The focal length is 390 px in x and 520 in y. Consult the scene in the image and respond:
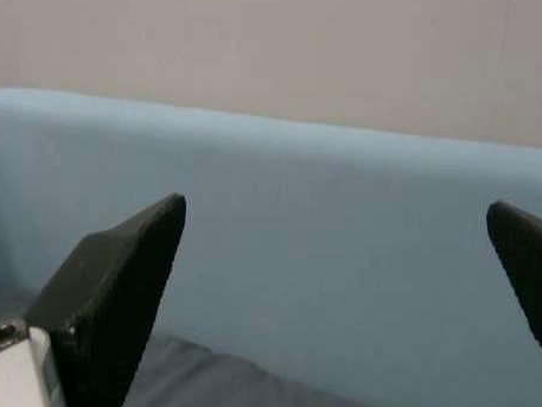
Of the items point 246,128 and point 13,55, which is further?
point 13,55

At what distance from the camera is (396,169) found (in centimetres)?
34.5

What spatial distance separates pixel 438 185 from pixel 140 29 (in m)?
0.426

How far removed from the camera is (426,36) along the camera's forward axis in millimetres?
416

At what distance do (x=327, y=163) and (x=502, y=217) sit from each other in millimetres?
254

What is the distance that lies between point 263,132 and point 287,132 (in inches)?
1.02

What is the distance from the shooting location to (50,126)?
47.2 cm

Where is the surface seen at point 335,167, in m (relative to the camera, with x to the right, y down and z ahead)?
(0.062, -0.025, 0.367)

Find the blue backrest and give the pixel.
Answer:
[330,235]

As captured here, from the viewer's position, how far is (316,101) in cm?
46.8

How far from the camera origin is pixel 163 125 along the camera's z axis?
16.53 inches

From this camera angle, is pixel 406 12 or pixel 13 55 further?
pixel 13 55

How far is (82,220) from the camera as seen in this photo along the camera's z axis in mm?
474

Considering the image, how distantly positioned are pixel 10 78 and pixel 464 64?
2.211 feet

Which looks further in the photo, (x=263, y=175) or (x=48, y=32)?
(x=48, y=32)

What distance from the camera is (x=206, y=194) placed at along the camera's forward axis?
420mm

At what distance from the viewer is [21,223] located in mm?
514

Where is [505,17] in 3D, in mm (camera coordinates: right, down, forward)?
(245, -146, 384)
